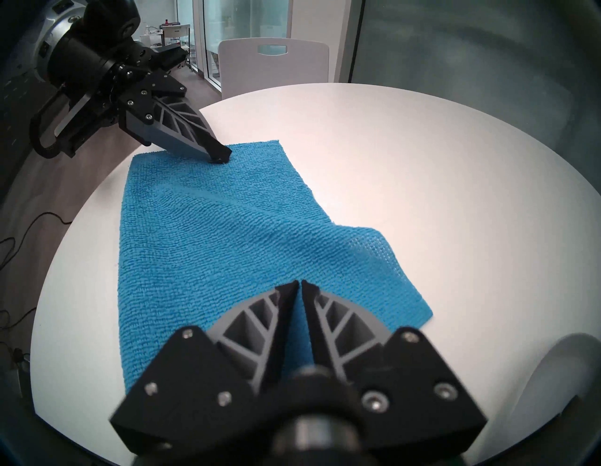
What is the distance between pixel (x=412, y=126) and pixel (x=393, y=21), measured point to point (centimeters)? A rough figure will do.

81 cm

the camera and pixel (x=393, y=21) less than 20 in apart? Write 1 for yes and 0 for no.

0

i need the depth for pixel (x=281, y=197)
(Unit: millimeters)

180 mm

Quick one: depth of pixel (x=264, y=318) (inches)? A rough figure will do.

4 in

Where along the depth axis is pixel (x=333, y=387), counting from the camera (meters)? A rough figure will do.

0.05 m

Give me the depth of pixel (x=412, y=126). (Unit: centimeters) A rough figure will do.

33 cm

